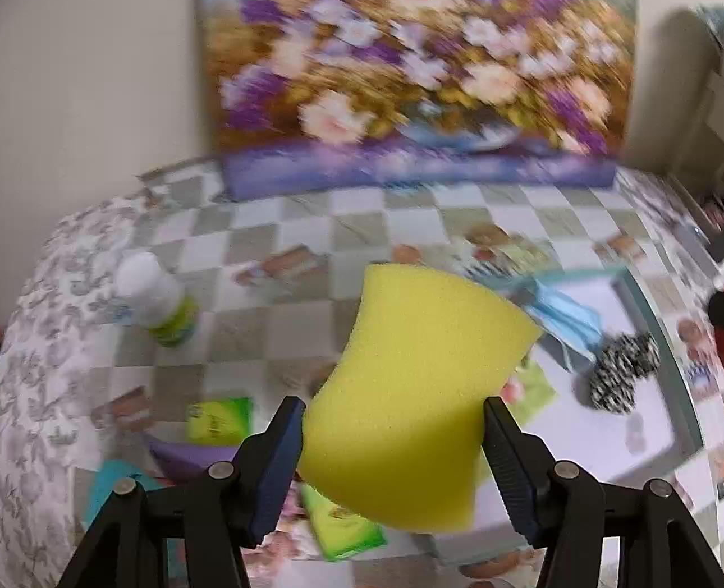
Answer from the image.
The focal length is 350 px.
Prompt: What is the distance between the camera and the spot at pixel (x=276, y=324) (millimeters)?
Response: 340 mm.

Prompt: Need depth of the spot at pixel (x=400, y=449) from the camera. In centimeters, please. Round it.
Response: 11 cm.

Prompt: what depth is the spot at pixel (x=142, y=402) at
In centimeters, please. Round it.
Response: 30 cm.

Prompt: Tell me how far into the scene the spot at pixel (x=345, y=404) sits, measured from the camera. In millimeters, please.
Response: 117 mm.

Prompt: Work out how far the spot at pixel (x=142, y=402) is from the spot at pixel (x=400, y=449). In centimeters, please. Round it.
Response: 32 cm.

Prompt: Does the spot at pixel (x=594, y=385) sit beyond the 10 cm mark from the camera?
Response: Yes.

